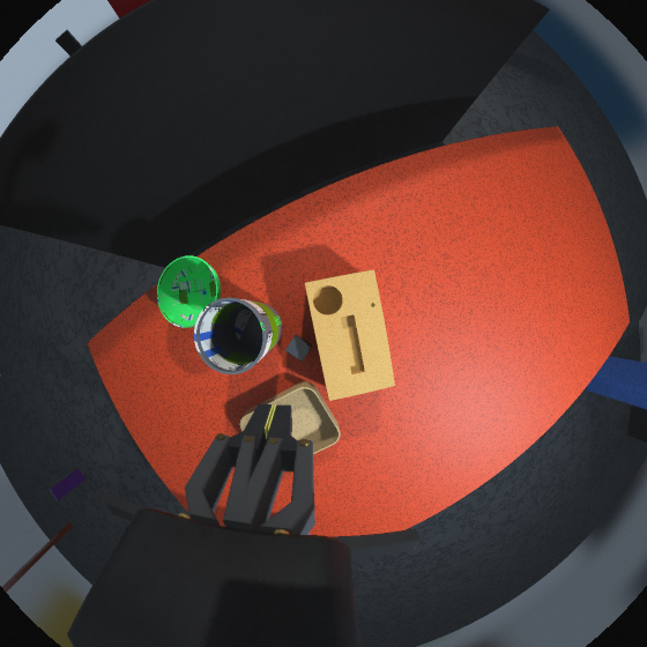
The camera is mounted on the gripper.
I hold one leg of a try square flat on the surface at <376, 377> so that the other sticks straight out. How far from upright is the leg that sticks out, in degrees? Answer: 0
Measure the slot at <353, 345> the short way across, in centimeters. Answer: 1.9
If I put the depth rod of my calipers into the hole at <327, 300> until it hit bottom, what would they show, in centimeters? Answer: 2.7
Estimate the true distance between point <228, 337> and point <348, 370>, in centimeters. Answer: 18.0
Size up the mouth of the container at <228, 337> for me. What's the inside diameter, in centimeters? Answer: 7.7
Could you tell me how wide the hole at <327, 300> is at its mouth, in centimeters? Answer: 4.0
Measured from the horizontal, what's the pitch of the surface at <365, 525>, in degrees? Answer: 0
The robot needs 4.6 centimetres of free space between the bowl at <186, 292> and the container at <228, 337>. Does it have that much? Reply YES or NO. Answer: NO.
